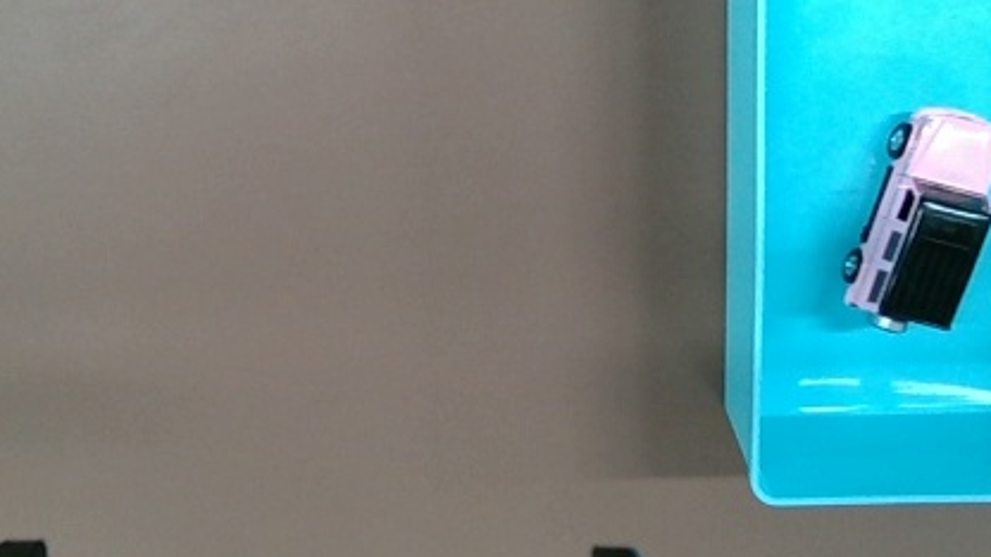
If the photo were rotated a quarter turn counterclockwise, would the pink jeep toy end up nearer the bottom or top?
top

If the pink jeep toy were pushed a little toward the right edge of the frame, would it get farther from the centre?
yes

